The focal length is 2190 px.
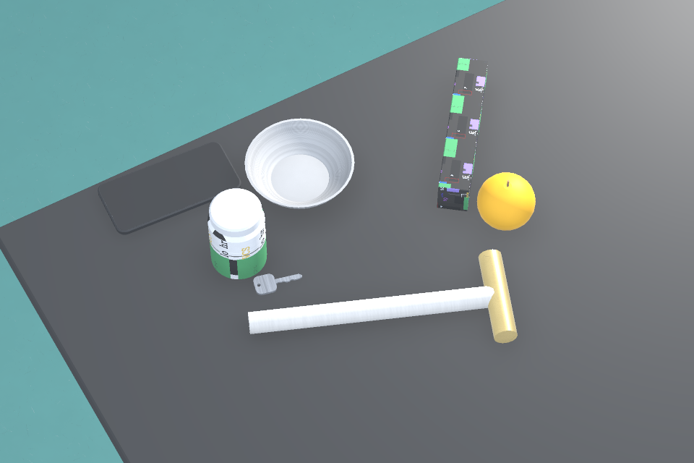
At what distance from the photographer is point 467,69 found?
2641 millimetres

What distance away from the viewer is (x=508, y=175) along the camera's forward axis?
2.53m

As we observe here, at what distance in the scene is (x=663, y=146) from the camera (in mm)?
2628

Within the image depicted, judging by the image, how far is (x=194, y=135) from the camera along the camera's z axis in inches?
147.13

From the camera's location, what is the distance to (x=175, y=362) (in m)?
2.46

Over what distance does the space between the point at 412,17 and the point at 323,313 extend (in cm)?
149.7

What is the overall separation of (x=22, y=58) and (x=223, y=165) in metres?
1.32

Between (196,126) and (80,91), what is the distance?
0.22 meters

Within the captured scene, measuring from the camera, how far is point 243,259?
248.3cm

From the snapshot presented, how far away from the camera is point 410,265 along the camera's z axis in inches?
99.73

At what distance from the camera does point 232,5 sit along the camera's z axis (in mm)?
3899

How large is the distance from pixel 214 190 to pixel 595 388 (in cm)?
50.8

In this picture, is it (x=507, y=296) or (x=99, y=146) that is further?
(x=99, y=146)

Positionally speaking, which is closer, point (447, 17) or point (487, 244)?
point (487, 244)

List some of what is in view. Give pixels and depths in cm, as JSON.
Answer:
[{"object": "jar", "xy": [237, 234], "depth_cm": 244.4}, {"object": "bowl", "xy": [299, 163], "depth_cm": 261.1}]

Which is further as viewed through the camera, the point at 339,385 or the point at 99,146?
the point at 99,146

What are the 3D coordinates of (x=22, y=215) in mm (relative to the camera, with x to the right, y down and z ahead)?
(-542, -27, 3645)

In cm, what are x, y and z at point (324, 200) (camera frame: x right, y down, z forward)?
(-2.6, -3.7, 254.2)
